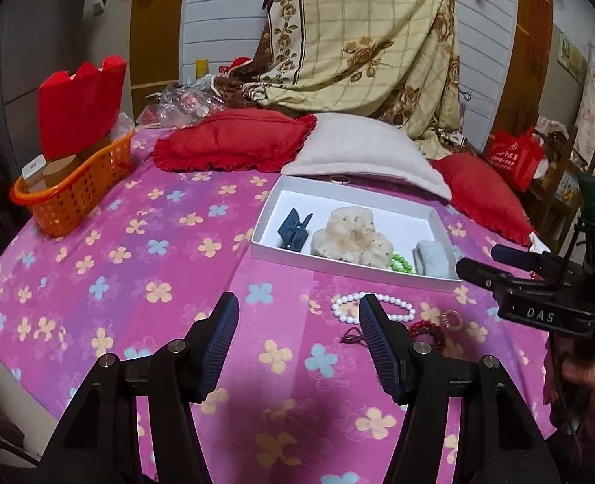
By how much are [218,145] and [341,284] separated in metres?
0.438

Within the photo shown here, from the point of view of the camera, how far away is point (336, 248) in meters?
0.363

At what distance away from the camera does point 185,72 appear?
0.992 metres

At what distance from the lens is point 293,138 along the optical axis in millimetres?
584

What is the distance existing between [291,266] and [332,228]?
0.087m

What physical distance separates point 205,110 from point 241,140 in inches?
17.88

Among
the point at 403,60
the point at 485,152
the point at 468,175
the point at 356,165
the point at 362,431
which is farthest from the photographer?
the point at 485,152

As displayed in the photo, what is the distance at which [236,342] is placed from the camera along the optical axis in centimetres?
27.0

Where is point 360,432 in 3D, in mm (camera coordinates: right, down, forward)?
(67, 201, 203)

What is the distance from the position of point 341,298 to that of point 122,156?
53.9 centimetres

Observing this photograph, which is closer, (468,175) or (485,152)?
(468,175)

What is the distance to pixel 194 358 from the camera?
74 millimetres

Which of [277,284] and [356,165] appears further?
[356,165]

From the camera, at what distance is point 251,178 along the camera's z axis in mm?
546

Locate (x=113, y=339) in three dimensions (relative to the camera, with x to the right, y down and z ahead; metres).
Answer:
(-0.233, 0.124, 0.236)

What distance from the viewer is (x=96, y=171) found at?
377 mm

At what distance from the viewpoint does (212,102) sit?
836 millimetres

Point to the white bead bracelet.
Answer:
(351,305)
